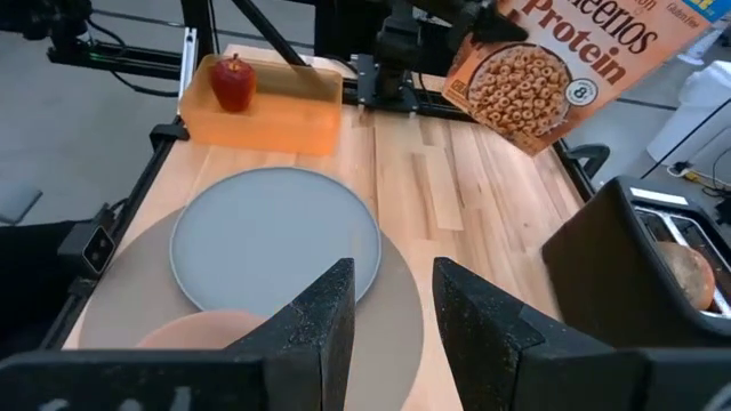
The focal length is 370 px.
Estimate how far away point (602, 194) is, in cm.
46.8
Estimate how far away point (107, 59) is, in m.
0.70
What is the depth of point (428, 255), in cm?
53.2
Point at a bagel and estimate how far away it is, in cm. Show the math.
Pixel: (688, 274)
Opposite edges: (673, 242), (711, 302)
Span in pixels = sqrt((711 - 673)**2 + (302 - 242)**2) = 71 px
True span ~ 6.8 cm
Depth = focal length * true span / span in pixels = 370 * 6.8 / 71 = 35.4 cm
